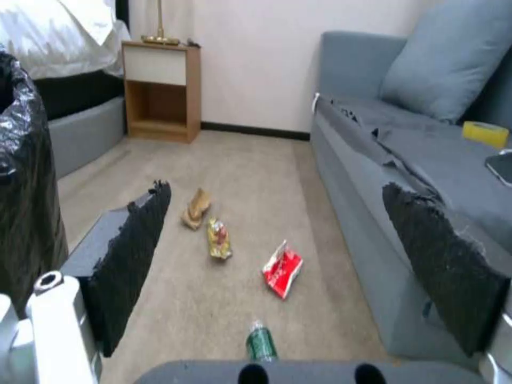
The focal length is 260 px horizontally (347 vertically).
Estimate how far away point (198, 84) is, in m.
1.832
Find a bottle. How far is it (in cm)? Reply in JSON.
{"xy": [260, 343], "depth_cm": 52.1}
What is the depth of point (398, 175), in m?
0.584
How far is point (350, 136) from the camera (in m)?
0.917
